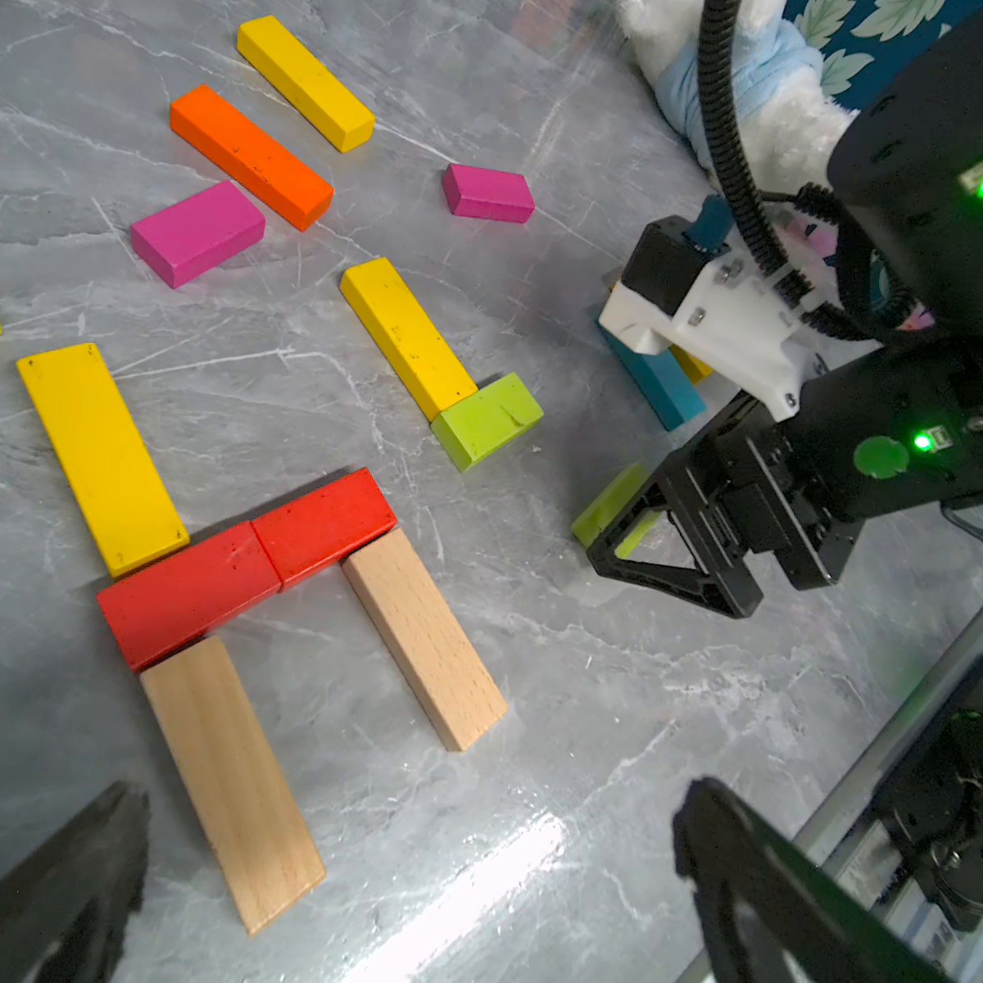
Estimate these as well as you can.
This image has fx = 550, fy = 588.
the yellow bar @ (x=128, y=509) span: 9.1 cm
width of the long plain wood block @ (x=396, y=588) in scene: 3.1 cm
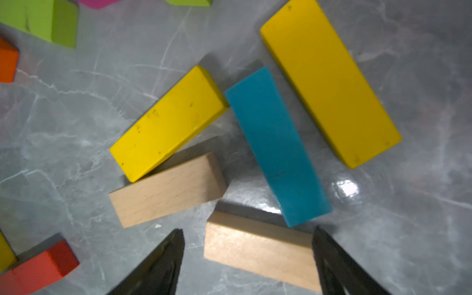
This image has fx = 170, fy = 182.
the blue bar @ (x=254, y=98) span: 8.8 cm
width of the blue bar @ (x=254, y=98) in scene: 2.8 cm
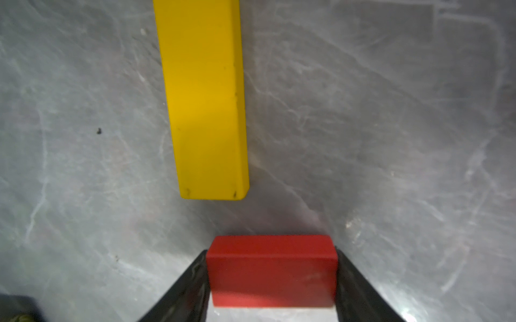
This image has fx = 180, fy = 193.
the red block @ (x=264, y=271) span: 5.8 cm
